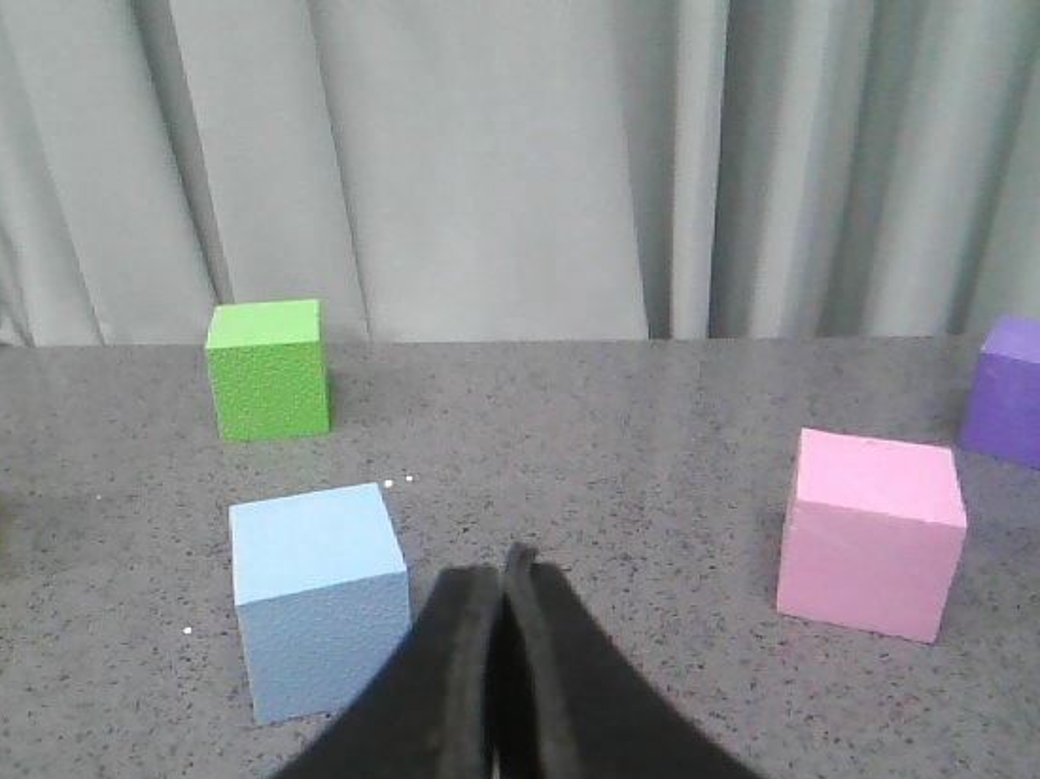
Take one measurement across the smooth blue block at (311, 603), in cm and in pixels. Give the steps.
Real size ~ 5.9 cm
Edge pixels: (239, 616), (407, 588)
Apparent size = sqrt((407 - 239)**2 + (616 - 588)**2) = 170 px
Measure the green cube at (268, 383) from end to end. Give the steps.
Real size ~ 7.9 cm
Edge pixels: (261, 303), (273, 435)
Apparent size = sqrt((273 - 261)**2 + (435 - 303)**2) = 133 px
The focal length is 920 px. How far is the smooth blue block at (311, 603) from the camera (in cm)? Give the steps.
Distance from the camera = focal length * real size / apparent size = 920 * 5.9 / 170 = 31.9 cm
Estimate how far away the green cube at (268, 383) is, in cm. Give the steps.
Distance from the camera = focal length * real size / apparent size = 920 * 7.9 / 133 = 54.6 cm
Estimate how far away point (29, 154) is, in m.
0.608
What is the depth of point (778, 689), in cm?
36.2
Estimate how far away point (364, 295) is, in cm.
64.4
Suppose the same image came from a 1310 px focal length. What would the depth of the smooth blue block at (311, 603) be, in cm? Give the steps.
Distance from the camera = focal length * real size / apparent size = 1310 * 5.9 / 170 = 45.5 cm
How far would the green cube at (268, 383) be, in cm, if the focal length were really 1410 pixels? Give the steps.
Distance from the camera = focal length * real size / apparent size = 1410 * 7.9 / 133 = 83.8 cm
